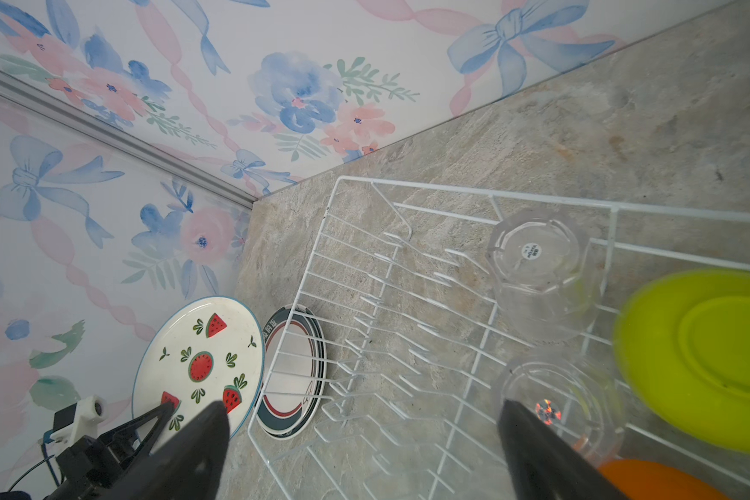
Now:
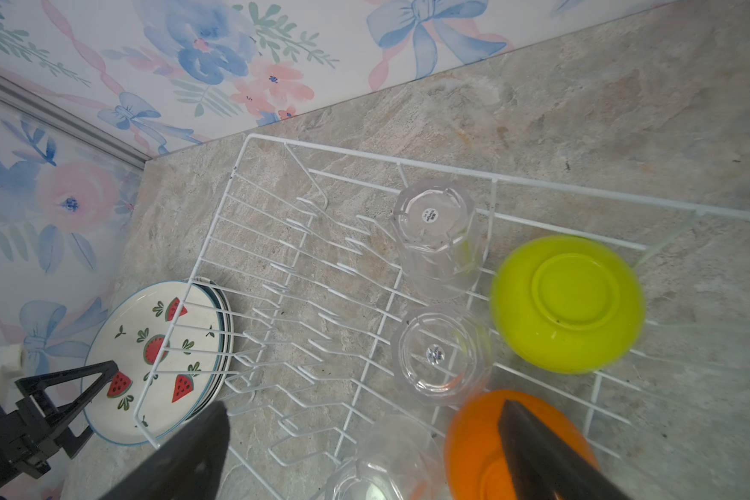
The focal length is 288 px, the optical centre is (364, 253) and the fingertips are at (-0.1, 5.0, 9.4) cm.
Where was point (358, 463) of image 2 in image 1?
out of view
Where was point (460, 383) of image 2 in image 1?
[585, 447]
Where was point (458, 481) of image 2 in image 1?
out of view
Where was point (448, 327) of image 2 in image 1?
[562, 379]
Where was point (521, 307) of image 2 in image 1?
[662, 360]
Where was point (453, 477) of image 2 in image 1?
out of view
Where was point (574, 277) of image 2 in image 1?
[746, 328]
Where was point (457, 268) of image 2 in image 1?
[568, 308]
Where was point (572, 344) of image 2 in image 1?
out of view
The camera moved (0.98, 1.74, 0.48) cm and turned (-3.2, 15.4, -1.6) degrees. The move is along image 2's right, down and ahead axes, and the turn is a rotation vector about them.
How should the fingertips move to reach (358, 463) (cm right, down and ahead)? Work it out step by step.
Match in image 1: out of view, so can't triangulate
Depth ≈ 20.9 cm
Right of the camera ≈ -0.4 cm
Down from the camera ≈ 14.3 cm
Offset = (right, down, depth) - fingertips = (-0.4, 14.3, 20.9) - (-0.1, 5.0, 9.4) = (-0.3, 9.3, 11.5) cm
Would closing now pinch that exact spot? no
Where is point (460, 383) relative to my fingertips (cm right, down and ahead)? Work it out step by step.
Match in image 1: (585, 447)
Lens distortion: small
Without the rotation = (585, 447) rotated by (3.2, -15.4, 1.6) degrees = (472, 404)
Parallax in y = 404 - 383 = 21 px
Pixels from centre = 404 - 253 = 151 px
Depth = (focal length * move down - pixels from centre * move ahead) / parallax = (288 * 1.74 - 151 * 0.48) / 21 = (501.12 - 72.48) / 21 = 428.64 / 21 = 20.4 cm
Right of the camera ≈ 6.9 cm
Down from the camera ≈ 8.6 cm
Offset = (right, down, depth) - fingertips = (6.9, 8.6, 20.4) - (-0.1, 5.0, 9.4) = (7.0, 3.6, 11.0) cm
Would closing now pinch that exact spot? no
